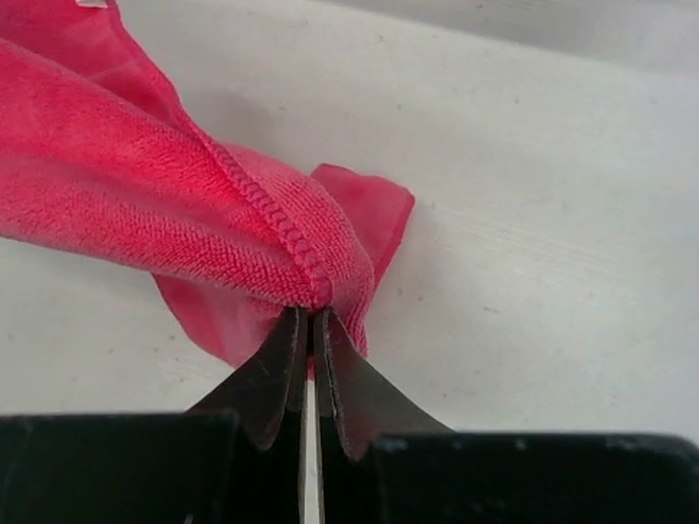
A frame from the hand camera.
Prompt: From where this photo was taken, how far away is pixel [537, 367]?
Response: 0.392 m

Prompt: How far do you reckon pixel [155, 19] is from pixel [537, 367]?
Response: 0.385 m

Prompt: Depth of pixel [155, 19] from the viewer?
Response: 0.433 m

Prompt: From this vantage point, how far off is pixel [163, 326]?
Response: 0.418 m

Prompt: how far away is pixel [537, 6] from the camera in this shot
Response: 0.405 m

Prompt: How far is pixel [572, 263] from me, looking through this camera?
Response: 0.393 m

